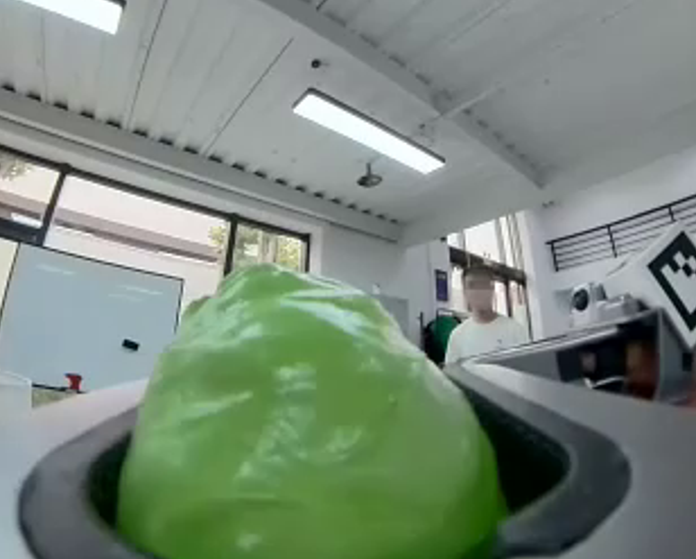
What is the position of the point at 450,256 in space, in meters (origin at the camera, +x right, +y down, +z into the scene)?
(1.826, -0.369, 5.965)

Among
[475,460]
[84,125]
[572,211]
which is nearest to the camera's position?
[475,460]

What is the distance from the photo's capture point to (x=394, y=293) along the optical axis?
443.2 centimetres

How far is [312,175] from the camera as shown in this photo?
3.309 m

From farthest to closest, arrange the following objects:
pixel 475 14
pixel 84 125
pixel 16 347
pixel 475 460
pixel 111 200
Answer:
pixel 111 200, pixel 84 125, pixel 16 347, pixel 475 14, pixel 475 460

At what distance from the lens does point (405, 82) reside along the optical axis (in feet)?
6.090

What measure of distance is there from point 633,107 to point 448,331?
3048 millimetres

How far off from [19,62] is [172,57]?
1310mm

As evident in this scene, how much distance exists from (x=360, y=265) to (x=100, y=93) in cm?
324.5

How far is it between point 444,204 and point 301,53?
271.6 centimetres

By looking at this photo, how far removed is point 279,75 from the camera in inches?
77.21

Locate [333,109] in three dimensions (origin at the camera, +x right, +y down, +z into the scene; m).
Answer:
(-0.077, -0.972, 1.788)

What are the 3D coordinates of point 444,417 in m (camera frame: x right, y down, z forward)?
(0.021, 0.031, 0.075)

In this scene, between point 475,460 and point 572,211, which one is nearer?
point 475,460

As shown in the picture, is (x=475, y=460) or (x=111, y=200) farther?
(x=111, y=200)

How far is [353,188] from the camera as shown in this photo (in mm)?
3623

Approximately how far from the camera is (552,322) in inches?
305.68

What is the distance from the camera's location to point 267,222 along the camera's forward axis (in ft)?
12.337

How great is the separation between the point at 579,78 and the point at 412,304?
3.308m

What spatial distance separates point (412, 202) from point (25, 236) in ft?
12.977

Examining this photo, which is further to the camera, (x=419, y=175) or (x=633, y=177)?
(x=633, y=177)

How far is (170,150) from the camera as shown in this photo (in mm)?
2725

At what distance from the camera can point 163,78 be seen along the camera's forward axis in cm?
190.7
